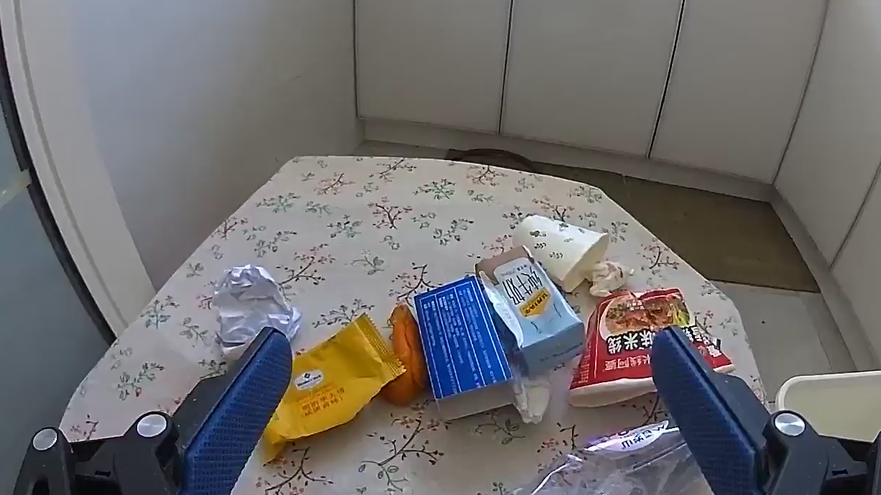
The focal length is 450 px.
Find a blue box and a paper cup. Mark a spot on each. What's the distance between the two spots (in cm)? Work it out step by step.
Blue box: at (467, 364), depth: about 29.5 cm
Paper cup: at (563, 248), depth: about 42.6 cm
Offset in the image plane: about 11.6 cm
Depth offset = 42.6 - 29.5 = 13.1 cm
Straight-line distance = sqrt(offset in the image plane^2 + depth offset^2) = sqrt(11.6^2 + 13.1^2) = 17.5 cm
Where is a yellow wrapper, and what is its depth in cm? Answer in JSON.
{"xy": [339, 374], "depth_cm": 30.8}
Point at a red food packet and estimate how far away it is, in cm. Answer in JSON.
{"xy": [615, 371], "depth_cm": 30.3}
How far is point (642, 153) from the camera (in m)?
1.09
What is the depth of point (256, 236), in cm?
45.9
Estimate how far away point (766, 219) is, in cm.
103.5
